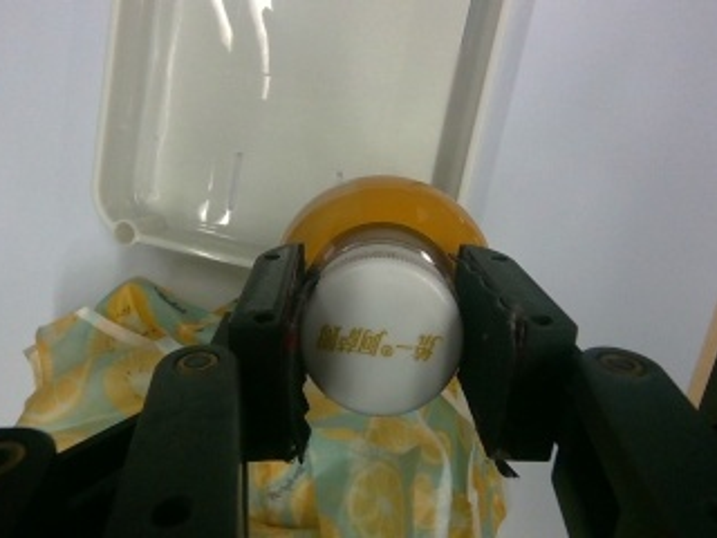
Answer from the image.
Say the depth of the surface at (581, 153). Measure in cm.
Depth: 28.5 cm.
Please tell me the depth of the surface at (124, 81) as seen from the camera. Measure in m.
It's 0.266 m away.
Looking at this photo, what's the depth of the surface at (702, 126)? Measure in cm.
About 27.9 cm.
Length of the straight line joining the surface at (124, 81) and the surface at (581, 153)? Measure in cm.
26.3 cm or so.
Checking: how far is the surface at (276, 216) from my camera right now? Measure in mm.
Depth: 299 mm.
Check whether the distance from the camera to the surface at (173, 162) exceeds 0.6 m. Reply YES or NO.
NO
